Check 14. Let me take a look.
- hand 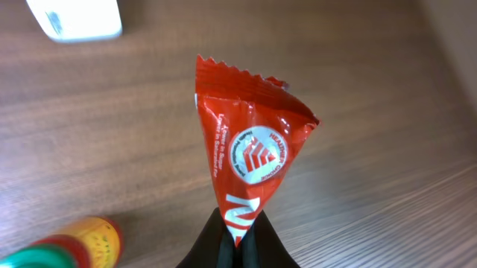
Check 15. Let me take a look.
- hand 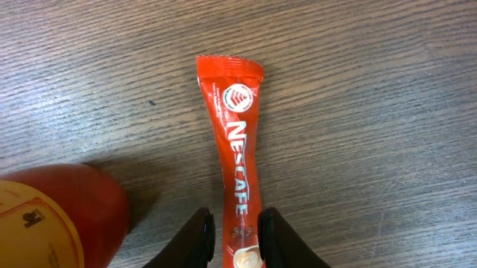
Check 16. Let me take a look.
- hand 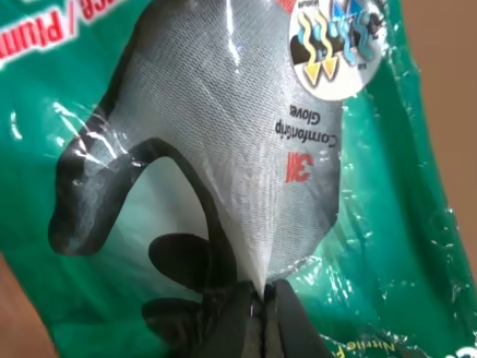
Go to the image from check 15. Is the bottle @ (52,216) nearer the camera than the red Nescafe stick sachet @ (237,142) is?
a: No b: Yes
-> b
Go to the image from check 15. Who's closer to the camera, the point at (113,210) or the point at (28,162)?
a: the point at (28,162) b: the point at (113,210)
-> b
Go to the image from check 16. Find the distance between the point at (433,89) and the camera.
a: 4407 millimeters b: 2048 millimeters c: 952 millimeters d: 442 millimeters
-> d
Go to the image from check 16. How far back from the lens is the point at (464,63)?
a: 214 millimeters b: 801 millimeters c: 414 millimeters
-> c
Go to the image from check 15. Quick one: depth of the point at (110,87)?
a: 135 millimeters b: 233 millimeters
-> a
